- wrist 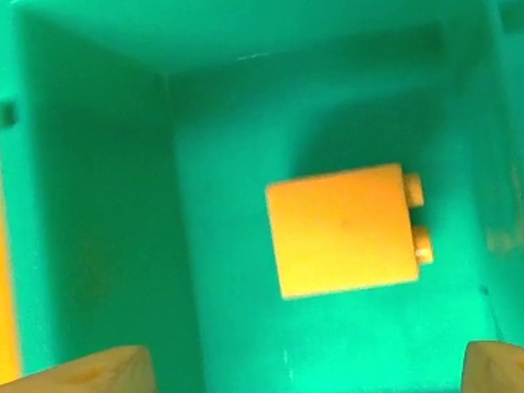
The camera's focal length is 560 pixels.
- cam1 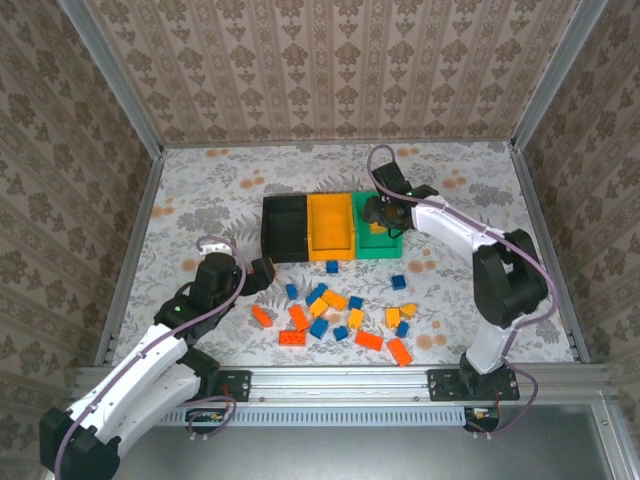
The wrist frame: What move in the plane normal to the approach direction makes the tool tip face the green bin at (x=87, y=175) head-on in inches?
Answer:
Left: 2.1 inches / up: 0.4 inches.
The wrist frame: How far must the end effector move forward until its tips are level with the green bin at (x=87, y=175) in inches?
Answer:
2.1 inches.
